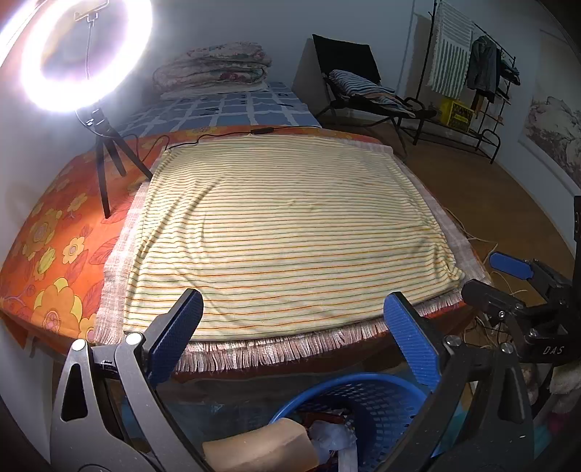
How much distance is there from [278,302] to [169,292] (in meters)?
0.137

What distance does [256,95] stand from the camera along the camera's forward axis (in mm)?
1109

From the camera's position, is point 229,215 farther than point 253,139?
No

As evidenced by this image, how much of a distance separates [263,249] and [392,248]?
202 mm

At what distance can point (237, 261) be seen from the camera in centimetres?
28.7

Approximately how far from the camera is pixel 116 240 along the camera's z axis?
292 mm

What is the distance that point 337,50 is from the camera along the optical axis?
1328mm

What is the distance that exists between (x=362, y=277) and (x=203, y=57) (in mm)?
1383

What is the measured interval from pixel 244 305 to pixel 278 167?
30.4cm

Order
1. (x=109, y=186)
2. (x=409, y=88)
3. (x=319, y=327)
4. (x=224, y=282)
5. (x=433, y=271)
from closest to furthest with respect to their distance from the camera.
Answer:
1. (x=319, y=327)
2. (x=224, y=282)
3. (x=433, y=271)
4. (x=109, y=186)
5. (x=409, y=88)

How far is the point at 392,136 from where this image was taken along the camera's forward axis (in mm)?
1672

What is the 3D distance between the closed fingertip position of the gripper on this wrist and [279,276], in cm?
15.1

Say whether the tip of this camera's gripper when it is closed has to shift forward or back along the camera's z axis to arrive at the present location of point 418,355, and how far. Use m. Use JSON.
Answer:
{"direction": "back", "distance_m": 0.060}

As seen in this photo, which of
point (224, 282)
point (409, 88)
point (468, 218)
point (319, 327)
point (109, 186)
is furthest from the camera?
point (409, 88)

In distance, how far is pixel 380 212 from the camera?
39.2cm

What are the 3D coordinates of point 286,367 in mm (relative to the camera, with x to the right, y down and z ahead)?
(-5, 152, 214)

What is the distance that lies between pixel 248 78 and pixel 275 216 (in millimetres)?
1221

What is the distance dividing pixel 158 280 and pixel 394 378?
343mm

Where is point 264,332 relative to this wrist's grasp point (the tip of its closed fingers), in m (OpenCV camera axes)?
(-0.029, 0.078, 0.096)

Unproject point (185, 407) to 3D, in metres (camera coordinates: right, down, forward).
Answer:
(-0.243, 0.409, 0.347)

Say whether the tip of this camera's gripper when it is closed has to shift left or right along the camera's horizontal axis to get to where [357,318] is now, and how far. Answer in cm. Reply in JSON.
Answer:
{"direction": "right", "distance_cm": 8.0}

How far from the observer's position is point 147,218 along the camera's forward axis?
0.321 meters

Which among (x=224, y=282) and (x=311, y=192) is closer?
(x=224, y=282)

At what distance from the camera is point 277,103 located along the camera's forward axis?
0.983m

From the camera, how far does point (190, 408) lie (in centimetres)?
34.9

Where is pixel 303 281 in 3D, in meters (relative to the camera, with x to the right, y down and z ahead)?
(0.015, 0.065, 0.278)

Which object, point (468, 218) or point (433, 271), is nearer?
point (433, 271)
